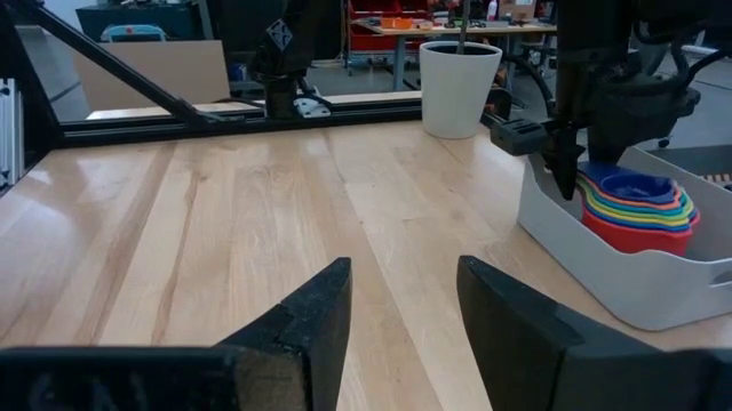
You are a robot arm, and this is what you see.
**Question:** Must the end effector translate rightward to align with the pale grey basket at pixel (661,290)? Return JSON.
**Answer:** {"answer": true}

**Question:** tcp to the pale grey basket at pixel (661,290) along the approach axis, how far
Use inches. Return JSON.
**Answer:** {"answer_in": 5.6}

